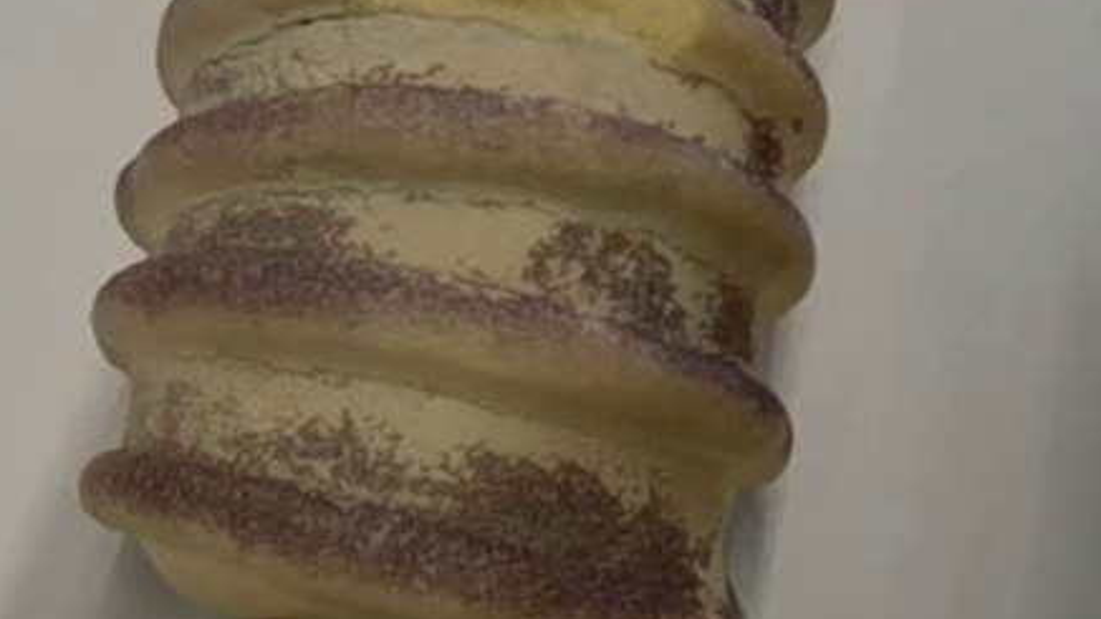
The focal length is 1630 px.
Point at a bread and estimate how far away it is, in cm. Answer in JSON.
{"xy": [483, 79], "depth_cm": 14.6}
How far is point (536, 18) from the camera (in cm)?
15.5
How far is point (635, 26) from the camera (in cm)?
15.5
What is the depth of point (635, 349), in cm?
13.6
